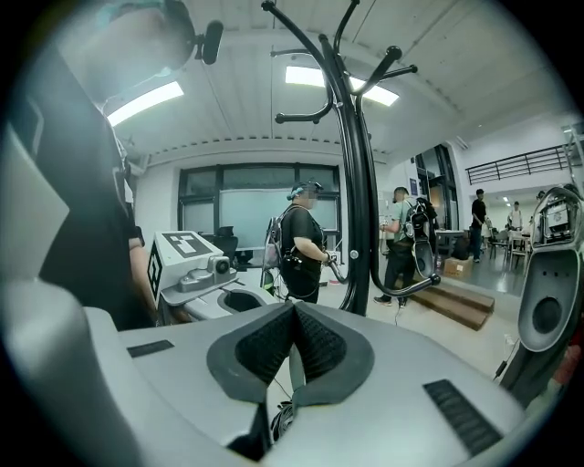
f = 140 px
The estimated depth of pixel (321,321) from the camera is 8 centimetres.
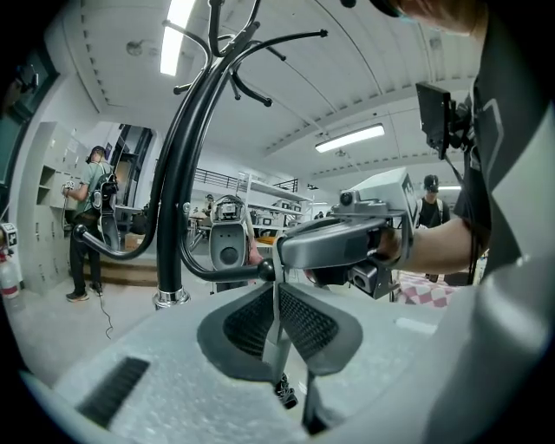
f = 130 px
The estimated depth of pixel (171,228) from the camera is 14 centimetres.
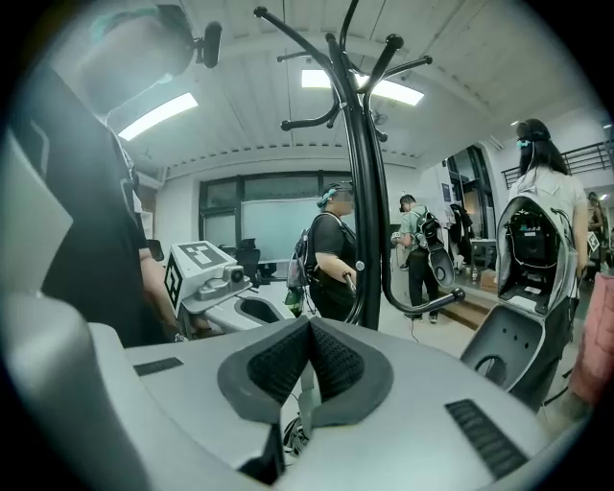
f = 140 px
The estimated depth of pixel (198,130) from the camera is 150 centimetres.
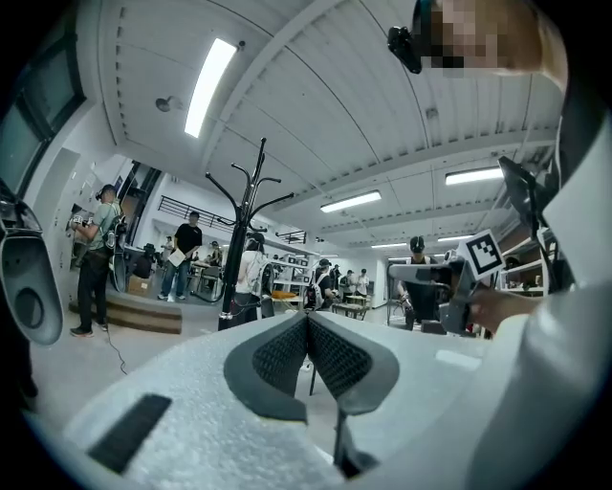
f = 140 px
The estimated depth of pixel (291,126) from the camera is 153 centimetres.
